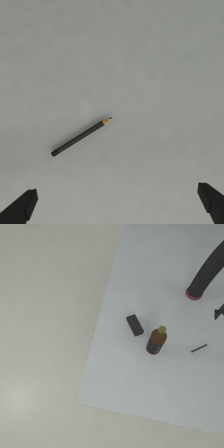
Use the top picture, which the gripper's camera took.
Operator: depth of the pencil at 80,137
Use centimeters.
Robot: I'd say 34.1cm.
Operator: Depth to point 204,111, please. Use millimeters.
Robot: Roughly 337mm from the viewpoint.
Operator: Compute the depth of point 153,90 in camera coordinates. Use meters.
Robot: Roughly 0.326m from the viewpoint.
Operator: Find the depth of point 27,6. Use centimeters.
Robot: Around 28.9cm.
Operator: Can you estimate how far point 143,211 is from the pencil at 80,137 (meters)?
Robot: Just about 0.175m.
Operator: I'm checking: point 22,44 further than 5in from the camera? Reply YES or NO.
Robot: YES
